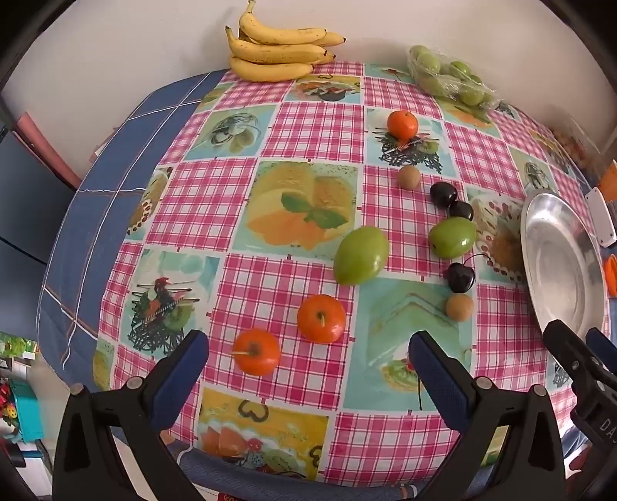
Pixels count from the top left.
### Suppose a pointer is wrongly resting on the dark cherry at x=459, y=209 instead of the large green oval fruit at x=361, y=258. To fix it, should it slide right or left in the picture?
Left.

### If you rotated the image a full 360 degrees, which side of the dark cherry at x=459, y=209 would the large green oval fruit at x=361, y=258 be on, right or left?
Left.

